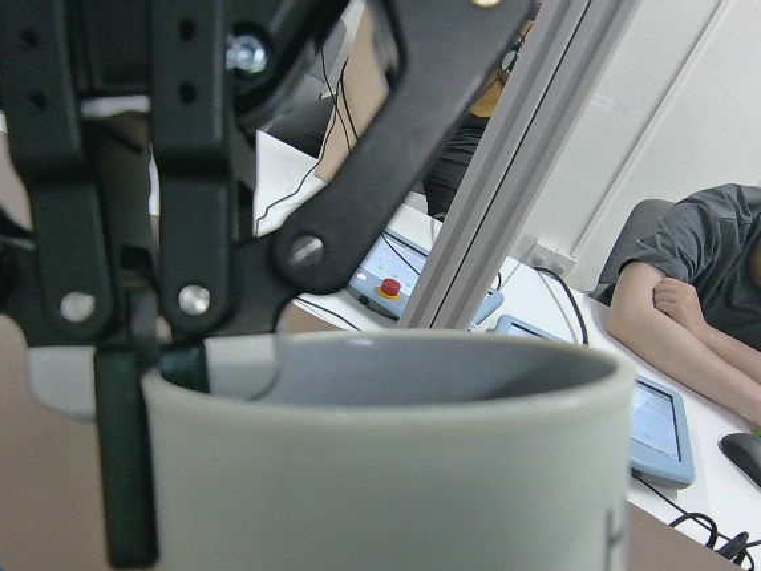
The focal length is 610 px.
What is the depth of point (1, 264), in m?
0.111
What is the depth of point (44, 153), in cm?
10.4
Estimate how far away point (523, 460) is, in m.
0.097
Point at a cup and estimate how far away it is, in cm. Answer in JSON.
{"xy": [422, 484], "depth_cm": 9.4}
